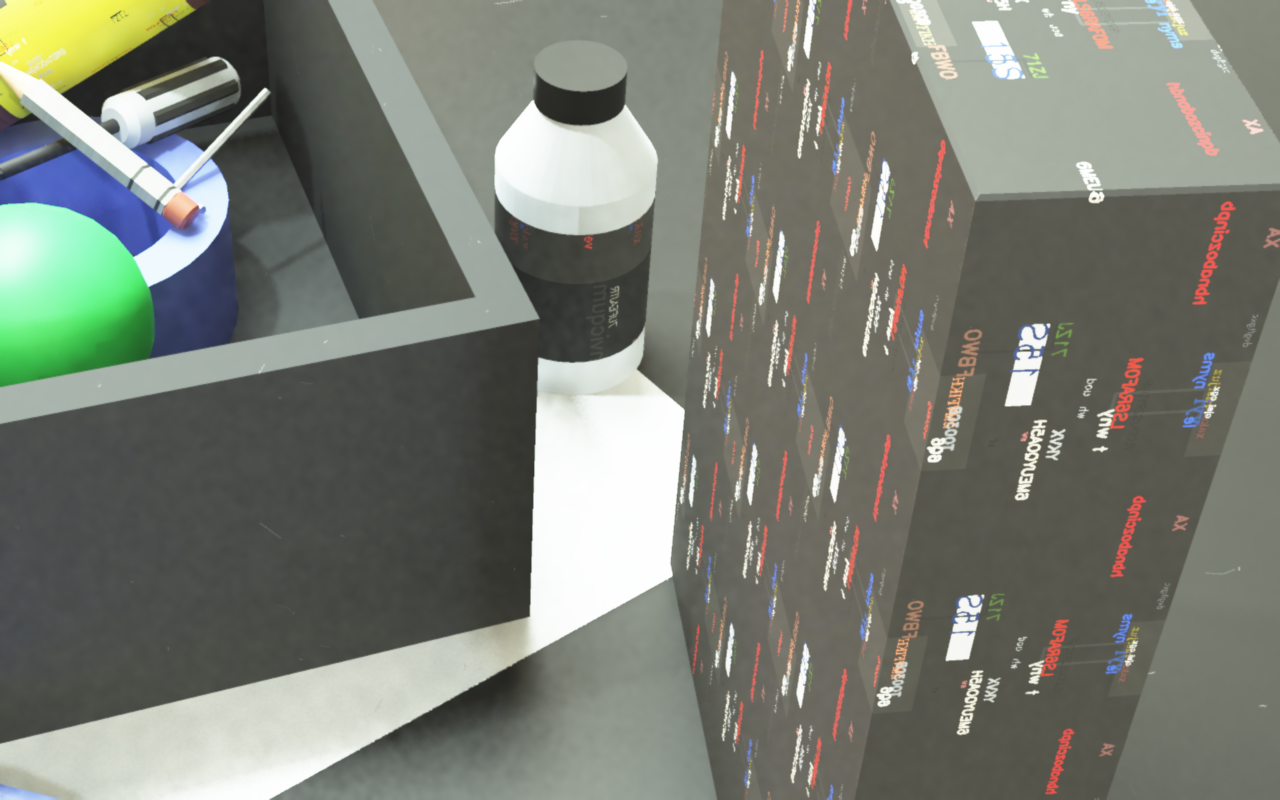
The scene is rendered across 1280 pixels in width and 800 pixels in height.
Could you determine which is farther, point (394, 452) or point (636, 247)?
point (636, 247)

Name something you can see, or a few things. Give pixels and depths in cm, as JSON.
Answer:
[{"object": "screwdriver", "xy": [153, 109], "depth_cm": 72.0}, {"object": "bottle", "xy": [579, 216], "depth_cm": 67.1}]

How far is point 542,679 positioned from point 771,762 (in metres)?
0.130

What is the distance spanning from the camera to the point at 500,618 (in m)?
0.639

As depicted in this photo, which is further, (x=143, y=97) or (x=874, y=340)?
(x=143, y=97)

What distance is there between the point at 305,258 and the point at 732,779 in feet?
0.962

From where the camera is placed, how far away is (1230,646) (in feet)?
2.139

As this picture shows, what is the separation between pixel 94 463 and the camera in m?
0.541

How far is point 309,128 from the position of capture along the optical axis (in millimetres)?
760

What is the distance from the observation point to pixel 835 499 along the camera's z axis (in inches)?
16.91

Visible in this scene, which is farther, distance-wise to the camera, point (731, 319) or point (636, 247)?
point (636, 247)

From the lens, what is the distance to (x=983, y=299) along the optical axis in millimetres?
339

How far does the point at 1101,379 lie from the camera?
1.163 ft

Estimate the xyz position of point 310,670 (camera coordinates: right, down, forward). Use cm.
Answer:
(-9.9, 8.1, 62.3)

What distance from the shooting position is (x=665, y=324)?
755 millimetres

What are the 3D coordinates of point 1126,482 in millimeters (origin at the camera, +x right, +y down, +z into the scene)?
(87, 15, 373)

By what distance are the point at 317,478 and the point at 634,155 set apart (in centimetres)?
16.8

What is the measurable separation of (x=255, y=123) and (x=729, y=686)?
0.370m
